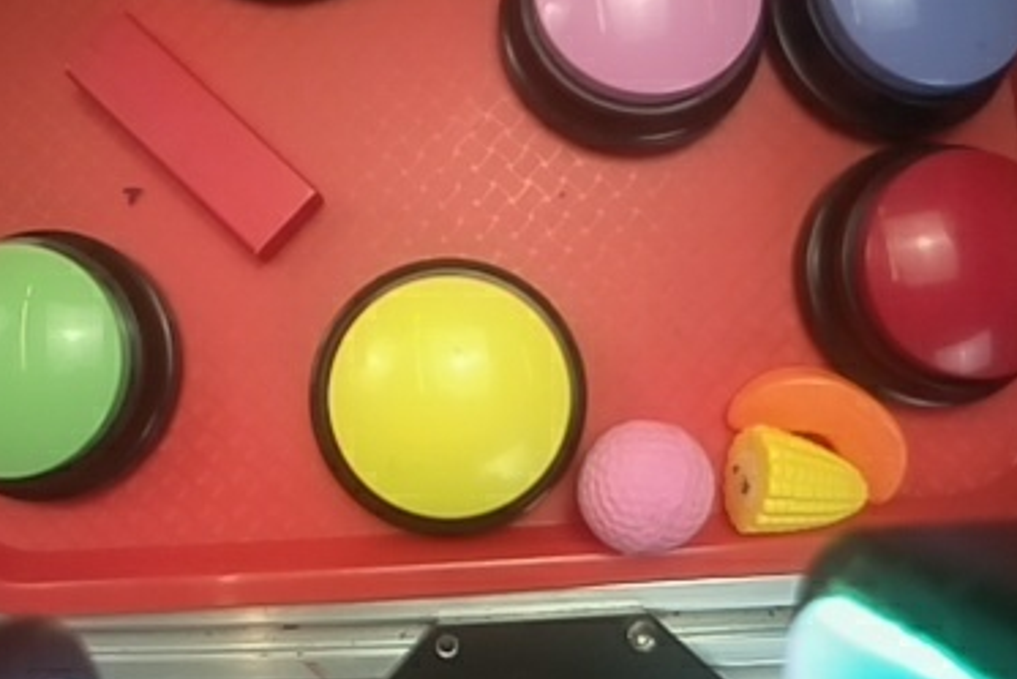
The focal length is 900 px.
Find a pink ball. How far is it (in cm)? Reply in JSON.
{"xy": [647, 484], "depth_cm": 27.7}
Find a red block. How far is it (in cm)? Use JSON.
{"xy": [189, 137], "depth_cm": 29.9}
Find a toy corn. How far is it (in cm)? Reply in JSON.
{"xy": [792, 478], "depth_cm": 27.9}
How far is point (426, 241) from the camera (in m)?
0.304
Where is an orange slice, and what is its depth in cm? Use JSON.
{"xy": [824, 418], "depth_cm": 28.9}
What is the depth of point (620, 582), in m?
0.288
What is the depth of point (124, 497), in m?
0.299
